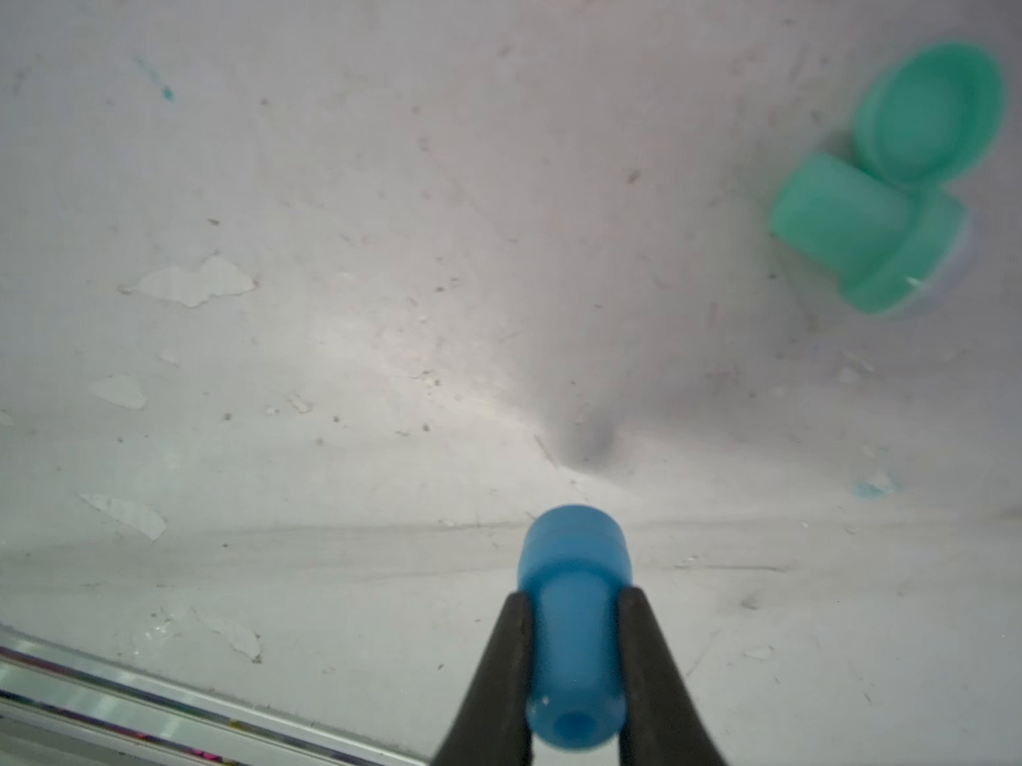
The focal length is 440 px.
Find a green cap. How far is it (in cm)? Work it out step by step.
Location: (931, 111)
Edges: (901, 63), (960, 172)
Size in the image = √((960 − 901)² + (172 − 63)²) = 124 px
Actual size ≈ 2.6 cm
Distance from the camera = focal length × actual size ÷ size in the image = 440 × 2.6 ÷ 124 = 9.2 cm
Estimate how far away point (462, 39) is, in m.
0.099
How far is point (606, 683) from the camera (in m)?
0.071
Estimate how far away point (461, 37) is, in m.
0.099
